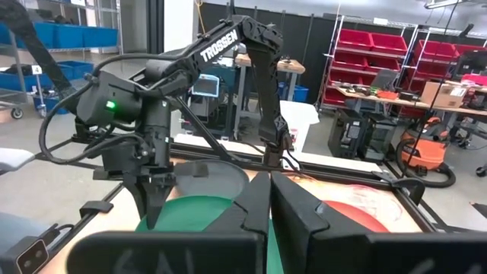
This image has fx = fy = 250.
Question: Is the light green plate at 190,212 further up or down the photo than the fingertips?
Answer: down

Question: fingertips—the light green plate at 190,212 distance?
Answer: 40.4 cm

